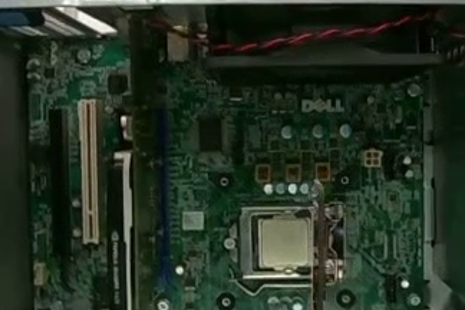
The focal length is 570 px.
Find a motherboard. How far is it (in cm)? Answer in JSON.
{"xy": [181, 181], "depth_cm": 35.3}
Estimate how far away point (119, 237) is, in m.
0.282
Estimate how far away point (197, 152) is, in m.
0.352
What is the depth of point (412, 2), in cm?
19.7
